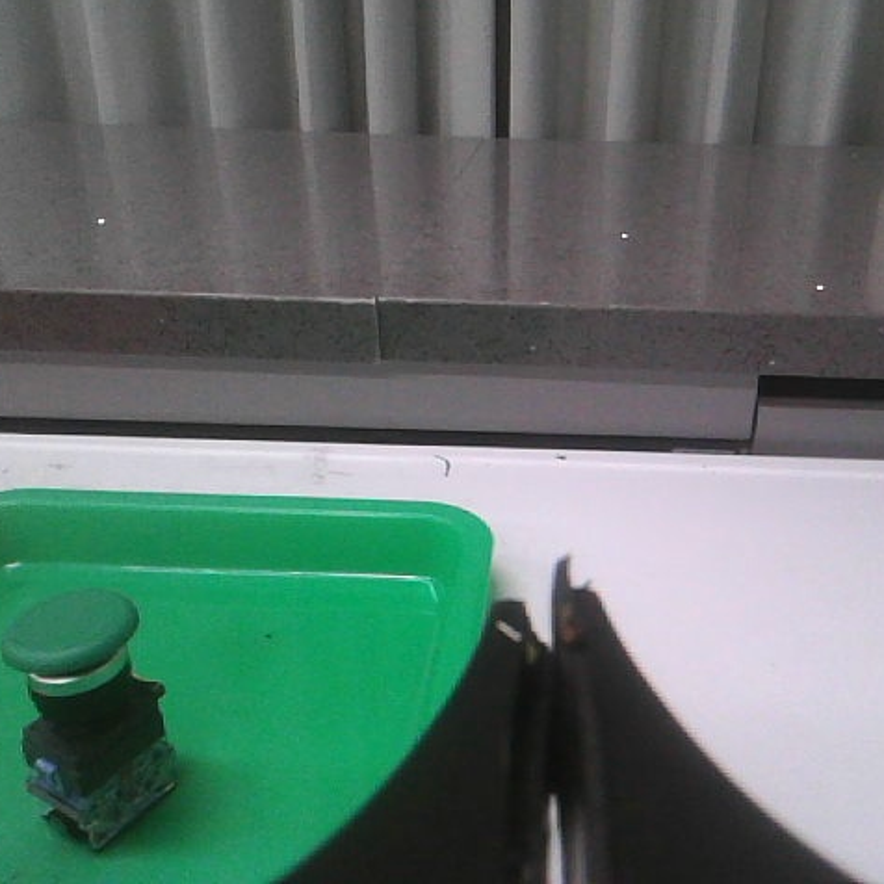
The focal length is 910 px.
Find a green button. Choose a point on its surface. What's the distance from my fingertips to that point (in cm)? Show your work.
Where the fingertips would meet: at (554, 667), depth ≈ 11.7 cm
Green button: at (82, 719), depth ≈ 28.4 cm
Forward = object depth - fingertip depth = 28.4 - 11.7 = 16.7 cm
Right of the fingertips ≈ -14.1 cm
Down from the fingertips ≈ 6.1 cm
Total distance = sqrt(forward^2 + right^2 + down^2) = sqrt(16.7^2 + (-14.1)^2 + 6.1^2) = 22.7 cm
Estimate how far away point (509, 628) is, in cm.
10.2
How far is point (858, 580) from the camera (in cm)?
44.1
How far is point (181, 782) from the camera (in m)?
0.322
